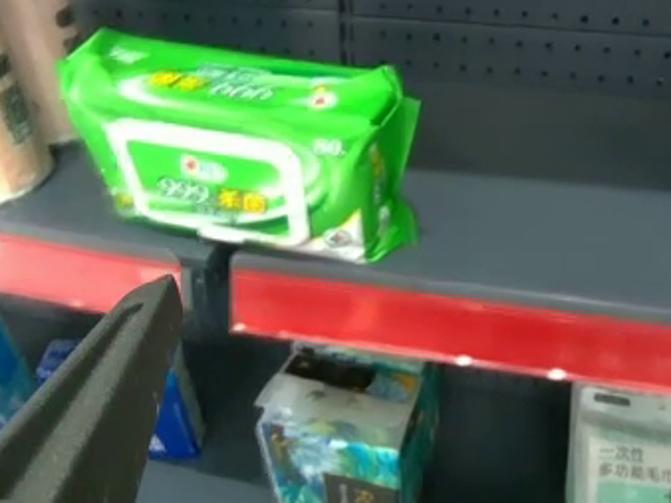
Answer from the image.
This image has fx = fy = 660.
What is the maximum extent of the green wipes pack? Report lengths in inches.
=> About 7.5 in
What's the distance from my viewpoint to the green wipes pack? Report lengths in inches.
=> About 13.7 in
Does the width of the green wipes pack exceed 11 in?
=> No
